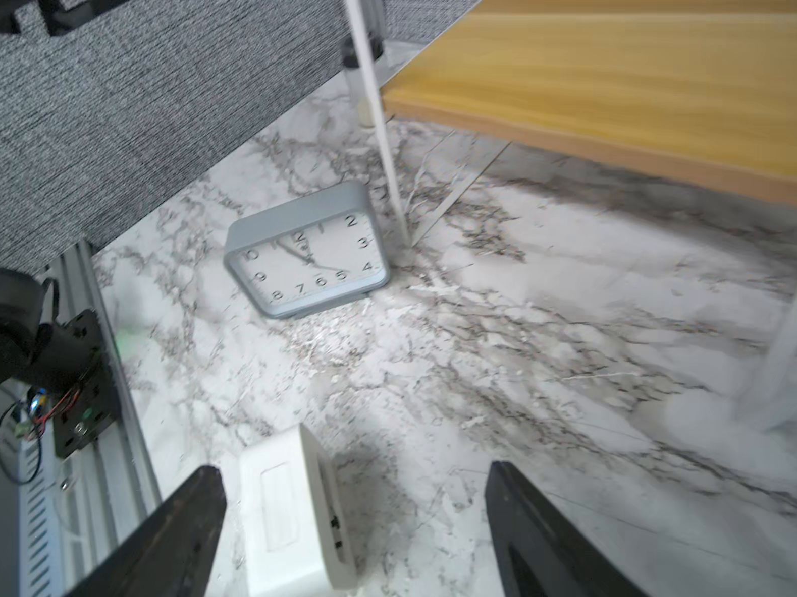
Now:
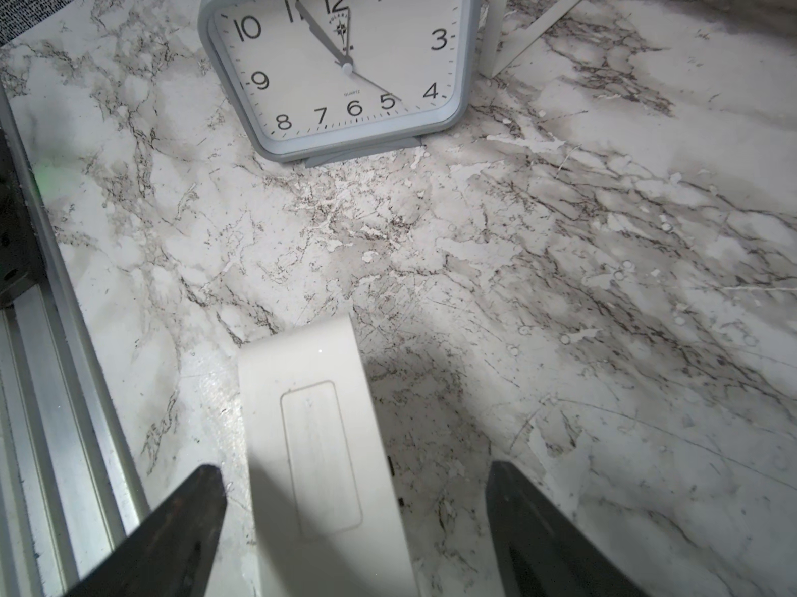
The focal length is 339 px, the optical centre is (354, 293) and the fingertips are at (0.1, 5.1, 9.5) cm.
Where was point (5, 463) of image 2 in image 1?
[89, 559]
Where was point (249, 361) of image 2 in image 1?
[245, 458]
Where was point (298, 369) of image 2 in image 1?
[271, 457]
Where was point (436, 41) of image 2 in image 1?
[361, 244]
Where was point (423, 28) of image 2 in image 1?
[352, 239]
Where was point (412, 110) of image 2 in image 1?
[357, 278]
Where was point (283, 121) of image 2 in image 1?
[277, 294]
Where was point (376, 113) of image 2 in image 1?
[335, 282]
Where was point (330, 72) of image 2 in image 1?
[301, 267]
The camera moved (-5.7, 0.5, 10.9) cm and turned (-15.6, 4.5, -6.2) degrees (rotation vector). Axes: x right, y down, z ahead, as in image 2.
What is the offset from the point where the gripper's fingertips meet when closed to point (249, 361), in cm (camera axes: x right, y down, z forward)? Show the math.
Match in image 1: (245, 458)
Lens distortion: small
Corrected for the turn = (245, 458) rotated by (15.6, -4.5, 6.2) degrees = (214, 345)
Parallax in x = 214 − 249 = -35 px
Pixels from centre = 214 − 354 = -140 px
Depth = (focal length × move right − pixels from centre × move ahead) ÷ parallax = (339 × (-5.7) − (-140) × 10.9) ÷ (-35) = (-1932.3 − (-1526)) ÷ (-35) = -406.3 ÷ (-35) = 11.6 cm
Right of the camera ≈ -3.6 cm
Down from the camera ≈ 2.1 cm
Offset = (right, down, depth) − fingertips = (-3.6, 2.1, 11.6) − (0.1, 5.1, 9.5) = (-3.7, -3.0, 2.1) cm
Between the fingers? no
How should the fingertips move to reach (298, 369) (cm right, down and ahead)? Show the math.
Match in image 1: (271, 457)
Lens distortion: small
Corrected for the turn = (271, 457) rotated by (15.6, -4.5, 6.2) degrees = (239, 346)
Parallax in x = 239 − 298 = -59 px
Pixels from centre = 239 − 354 = -115 px
Depth = (focal length × move right − pixels from centre × move ahead) ÷ parallax = (339 × (-5.7) − (-115) × 10.9) ÷ (-59) = (-1932.3 − (-1253.5)) ÷ (-59) = -678.8 ÷ (-59) = 11.5 cm
Right of the camera ≈ -1.9 cm
Down from the camera ≈ 2.4 cm
Offset = (right, down, depth) − fingertips = (-1.9, 2.4, 11.5) − (0.1, 5.1, 9.5) = (-2.0, -2.7, 2.0) cm
Between the fingers? no
